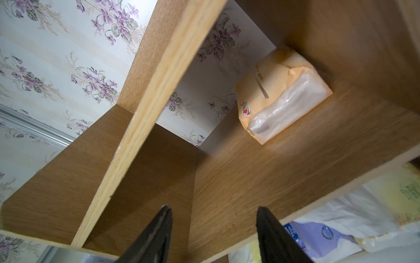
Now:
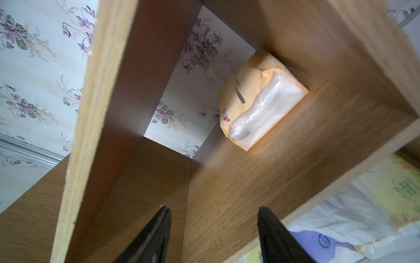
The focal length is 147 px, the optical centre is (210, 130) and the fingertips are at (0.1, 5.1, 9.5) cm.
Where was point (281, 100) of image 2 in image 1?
[305, 99]
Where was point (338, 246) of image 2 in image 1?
[341, 238]
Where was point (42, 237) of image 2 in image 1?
[63, 208]
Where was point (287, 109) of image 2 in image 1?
[309, 108]
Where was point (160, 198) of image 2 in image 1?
[169, 182]
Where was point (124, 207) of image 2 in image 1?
[137, 188]
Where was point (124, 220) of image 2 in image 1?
[137, 199]
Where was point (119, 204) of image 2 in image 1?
[132, 185]
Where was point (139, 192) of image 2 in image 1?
[149, 175]
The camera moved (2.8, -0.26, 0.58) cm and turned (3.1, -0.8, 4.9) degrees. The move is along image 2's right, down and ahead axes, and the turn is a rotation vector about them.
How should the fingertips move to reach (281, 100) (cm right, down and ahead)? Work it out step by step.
Same point in image 1: (305, 99)
Lens distortion: small
Without the rotation = (305, 99) rotated by (-3.1, 0.8, -4.9) degrees = (304, 99)
Disparity in x = 304 - 281 = 23 px
Pixels from centre = 304 - 210 = 94 px
Depth = (focal length × move right - pixels from centre × move ahead) / disparity = (147 × 2.8 - 94 × 0.58) / 23 = (411.6 - 54.52) / 23 = 357.08 / 23 = 15.5 cm
Right of the camera ≈ 7.5 cm
Down from the camera ≈ -2.9 cm
Offset = (right, down, depth) - fingertips = (7.5, -2.9, 15.5) - (0.1, 5.1, 9.5) = (7.4, -8.0, 6.0) cm
Would closing now pinch that exact spot? no
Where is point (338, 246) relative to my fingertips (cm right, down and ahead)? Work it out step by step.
Same point in image 1: (341, 238)
Lens distortion: small
Without the rotation = (341, 238) rotated by (-3.1, 0.8, -4.9) degrees = (360, 240)
Disparity in x = 360 - 338 = 22 px
Pixels from centre = 360 - 210 = 150 px
Depth = (focal length × move right - pixels from centre × move ahead) / disparity = (147 × 2.8 - 150 × 0.58) / 22 = (411.6 - 87) / 22 = 324.6 / 22 = 14.8 cm
Right of the camera ≈ 12.9 cm
Down from the camera ≈ 10.8 cm
Offset = (right, down, depth) - fingertips = (12.9, 10.8, 14.8) - (0.1, 5.1, 9.5) = (12.8, 5.7, 5.3) cm
Would closing now pinch that exact spot? no
